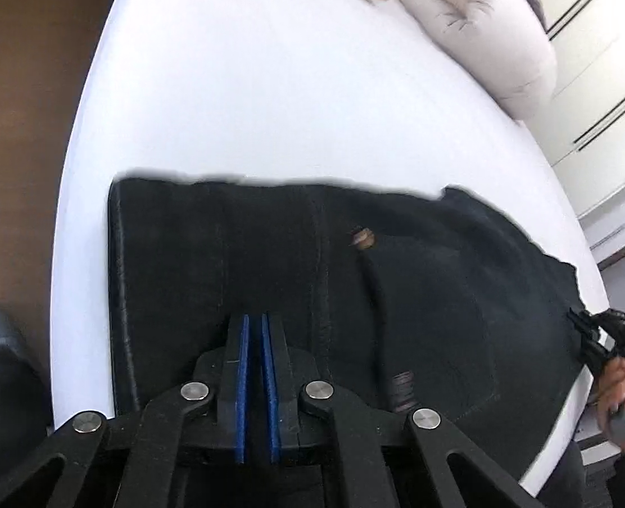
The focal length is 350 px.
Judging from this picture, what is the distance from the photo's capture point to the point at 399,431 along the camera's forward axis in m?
0.074

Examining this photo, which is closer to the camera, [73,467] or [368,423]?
[73,467]

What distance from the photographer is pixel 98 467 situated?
0.052 meters

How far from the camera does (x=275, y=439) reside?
6.8cm

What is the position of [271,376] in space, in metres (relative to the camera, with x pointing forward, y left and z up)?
(0.089, 0.010, -0.033)

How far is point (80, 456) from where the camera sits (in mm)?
50

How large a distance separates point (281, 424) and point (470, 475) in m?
0.045

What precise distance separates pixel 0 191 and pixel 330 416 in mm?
993

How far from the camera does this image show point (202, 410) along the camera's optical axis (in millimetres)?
72

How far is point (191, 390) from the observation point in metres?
0.076

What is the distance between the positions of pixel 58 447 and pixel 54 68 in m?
1.325

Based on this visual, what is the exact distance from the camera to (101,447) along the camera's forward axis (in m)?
0.055

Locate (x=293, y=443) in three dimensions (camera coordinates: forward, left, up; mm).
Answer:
(67, 3, -41)

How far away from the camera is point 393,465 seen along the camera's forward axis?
71 mm

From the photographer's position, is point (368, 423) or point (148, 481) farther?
point (368, 423)
